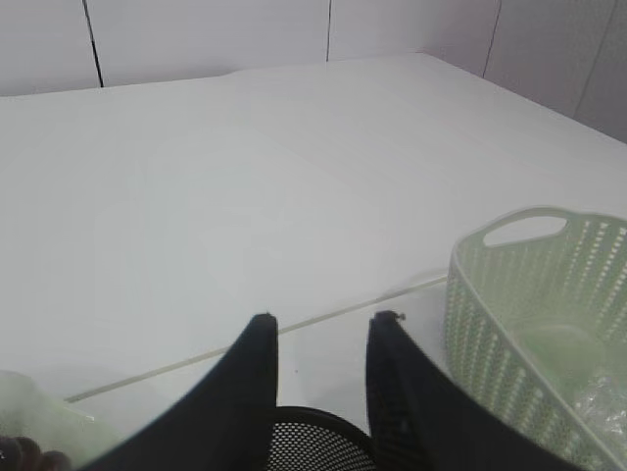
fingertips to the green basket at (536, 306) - 291 millimetres.
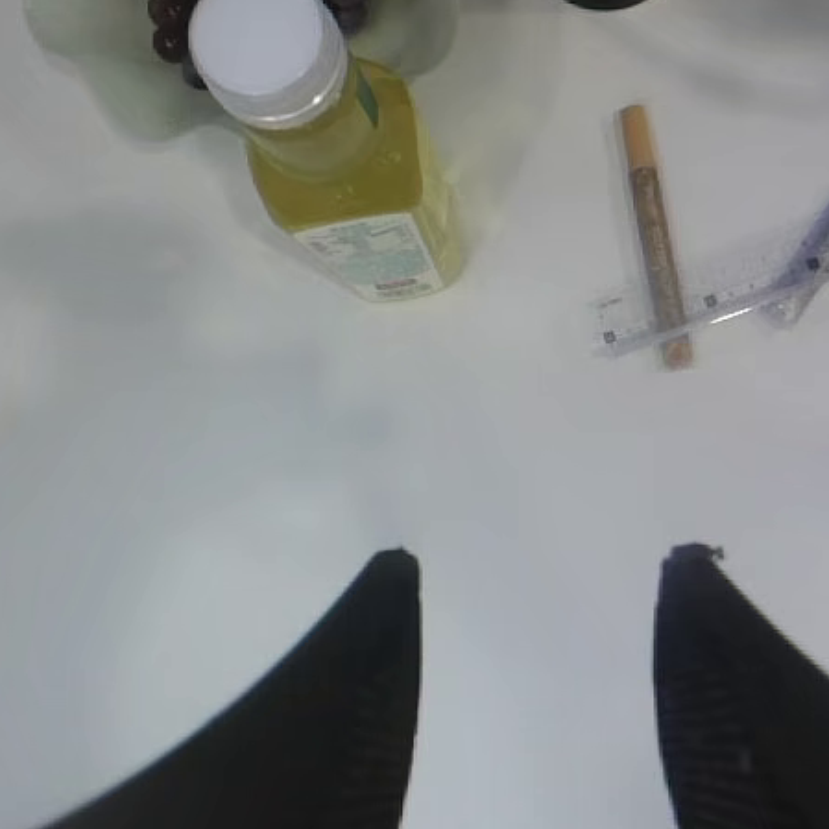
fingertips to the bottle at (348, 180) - 214 millimetres.
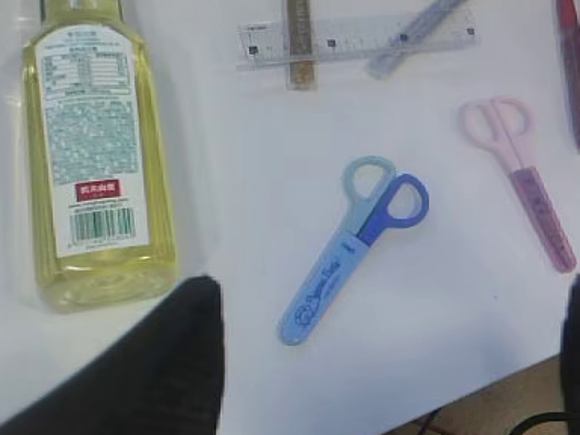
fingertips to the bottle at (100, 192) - 246 millimetres.
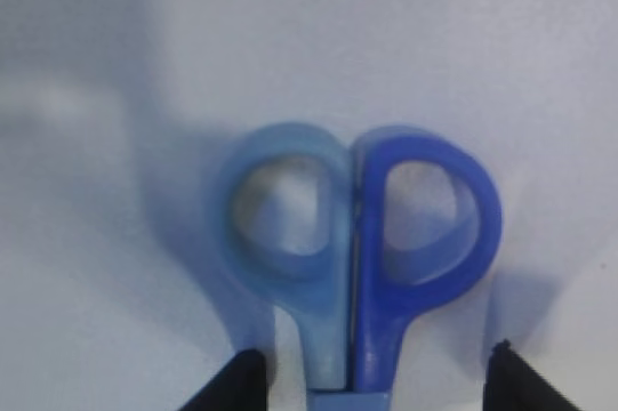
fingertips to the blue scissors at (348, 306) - 24 millimetres.
